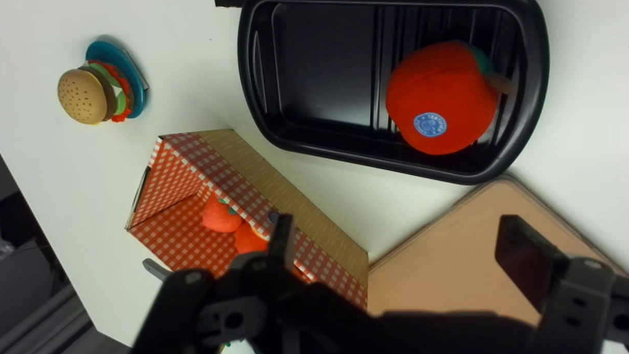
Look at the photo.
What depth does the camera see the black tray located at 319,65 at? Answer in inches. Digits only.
14.0

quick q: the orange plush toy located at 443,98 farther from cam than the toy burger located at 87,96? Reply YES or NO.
NO

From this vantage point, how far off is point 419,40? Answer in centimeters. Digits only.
30.6

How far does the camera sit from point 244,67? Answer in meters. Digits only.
0.362

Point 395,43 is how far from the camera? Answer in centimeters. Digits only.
31.6

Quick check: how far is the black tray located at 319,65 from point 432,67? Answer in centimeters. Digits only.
13.9

